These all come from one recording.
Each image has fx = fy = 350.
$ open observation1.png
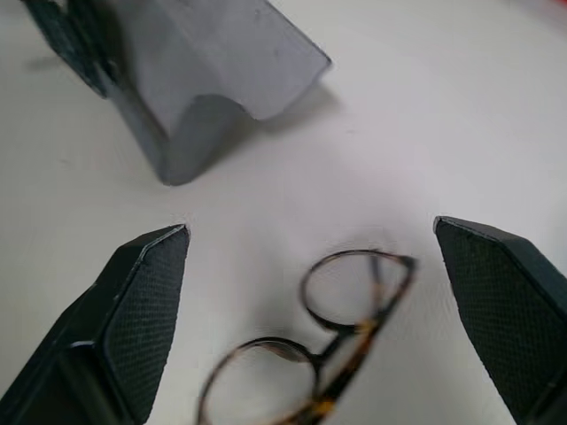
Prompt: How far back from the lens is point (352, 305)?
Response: 17.4cm

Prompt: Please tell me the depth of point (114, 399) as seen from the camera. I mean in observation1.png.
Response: 6.0cm

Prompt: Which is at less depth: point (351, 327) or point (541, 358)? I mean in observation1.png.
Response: point (541, 358)

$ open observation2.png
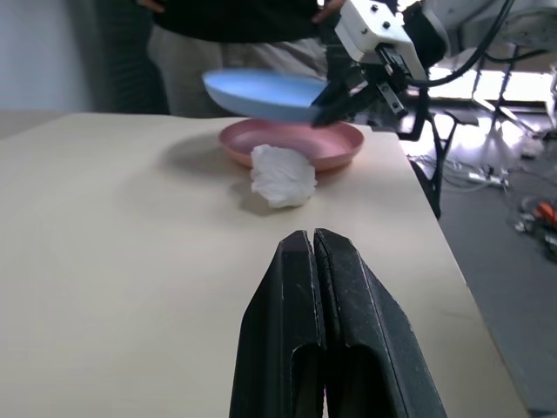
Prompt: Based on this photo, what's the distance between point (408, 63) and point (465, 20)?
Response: 6.2cm

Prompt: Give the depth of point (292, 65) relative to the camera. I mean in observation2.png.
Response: 80.9cm

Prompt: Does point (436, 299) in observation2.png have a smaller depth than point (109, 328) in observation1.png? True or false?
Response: false

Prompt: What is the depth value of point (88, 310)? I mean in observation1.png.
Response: 6.0cm

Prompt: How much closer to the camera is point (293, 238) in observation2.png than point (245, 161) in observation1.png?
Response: 13.1cm

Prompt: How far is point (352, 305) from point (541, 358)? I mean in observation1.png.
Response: 11.5cm

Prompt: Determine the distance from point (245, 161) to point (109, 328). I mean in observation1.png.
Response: 16.5cm

